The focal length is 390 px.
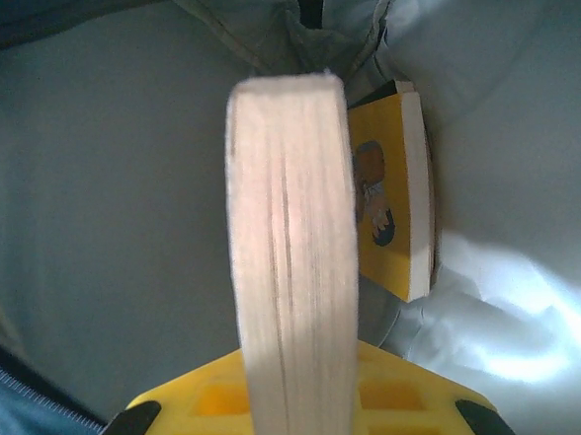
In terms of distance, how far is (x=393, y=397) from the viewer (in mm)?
69

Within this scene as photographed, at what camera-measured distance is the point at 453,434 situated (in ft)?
0.18

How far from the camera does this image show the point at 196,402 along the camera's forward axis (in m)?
0.06

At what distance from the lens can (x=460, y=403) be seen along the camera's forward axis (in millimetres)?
61

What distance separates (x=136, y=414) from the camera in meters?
0.06

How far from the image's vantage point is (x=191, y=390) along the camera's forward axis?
0.07 meters

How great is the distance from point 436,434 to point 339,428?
14mm

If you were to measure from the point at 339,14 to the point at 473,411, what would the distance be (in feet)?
1.08

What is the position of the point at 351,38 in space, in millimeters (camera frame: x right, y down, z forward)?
(51, -151, 327)

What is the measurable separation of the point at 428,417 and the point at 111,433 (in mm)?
47

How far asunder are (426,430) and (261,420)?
2.4 centimetres

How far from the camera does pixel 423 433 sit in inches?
2.22

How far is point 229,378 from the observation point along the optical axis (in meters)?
0.07

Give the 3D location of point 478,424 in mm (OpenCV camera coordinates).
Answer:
(28, 30, 56)

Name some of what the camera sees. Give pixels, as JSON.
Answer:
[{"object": "blue book", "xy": [292, 260]}]
